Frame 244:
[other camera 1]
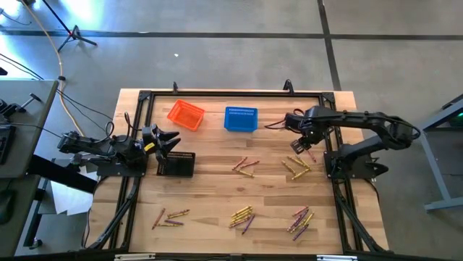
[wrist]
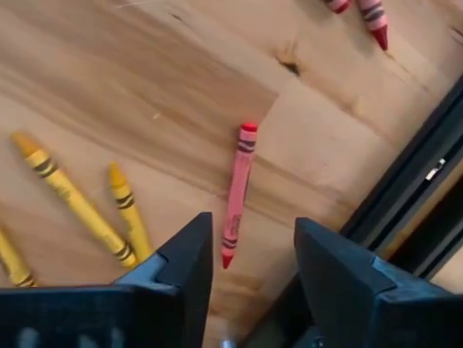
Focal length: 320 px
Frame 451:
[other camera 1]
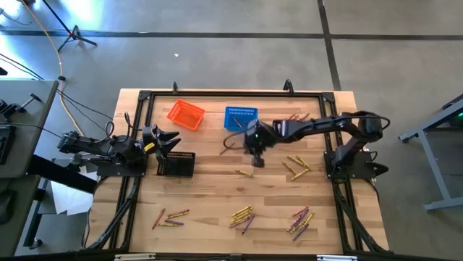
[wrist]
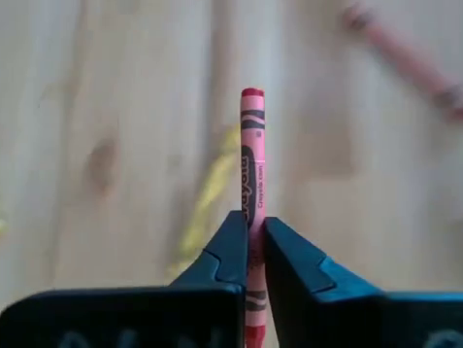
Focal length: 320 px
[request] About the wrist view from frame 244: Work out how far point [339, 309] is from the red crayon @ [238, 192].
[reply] 10.4 centimeters
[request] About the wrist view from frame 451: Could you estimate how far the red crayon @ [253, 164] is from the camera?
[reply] 10.2 centimeters
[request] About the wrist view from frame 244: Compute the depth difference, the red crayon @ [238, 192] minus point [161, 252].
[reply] 10.0 centimeters
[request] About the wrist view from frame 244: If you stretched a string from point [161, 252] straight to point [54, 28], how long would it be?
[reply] 11.1 centimeters
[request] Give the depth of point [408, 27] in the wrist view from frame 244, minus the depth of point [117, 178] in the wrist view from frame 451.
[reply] -3.3 centimeters
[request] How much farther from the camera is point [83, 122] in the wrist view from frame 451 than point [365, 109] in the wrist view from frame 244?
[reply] 3.1 centimeters
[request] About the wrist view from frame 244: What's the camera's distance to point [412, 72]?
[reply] 16.8 centimeters
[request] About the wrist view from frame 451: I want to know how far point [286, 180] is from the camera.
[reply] 16.9 centimeters
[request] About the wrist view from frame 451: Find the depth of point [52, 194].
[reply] 19.7 centimeters
